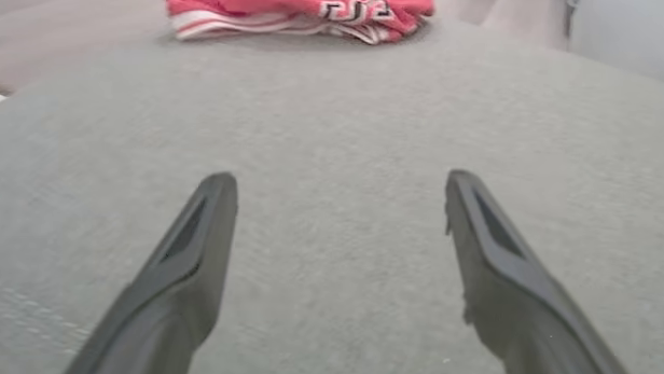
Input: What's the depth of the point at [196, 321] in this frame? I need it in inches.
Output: 3.3in
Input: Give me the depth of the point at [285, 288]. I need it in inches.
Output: 8.9in
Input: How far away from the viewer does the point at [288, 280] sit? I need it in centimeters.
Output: 22.8cm
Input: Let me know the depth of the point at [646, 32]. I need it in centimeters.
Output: 79.1cm
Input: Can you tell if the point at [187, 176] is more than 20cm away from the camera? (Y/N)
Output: Y
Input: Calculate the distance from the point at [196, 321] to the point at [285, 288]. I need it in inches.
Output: 5.6in
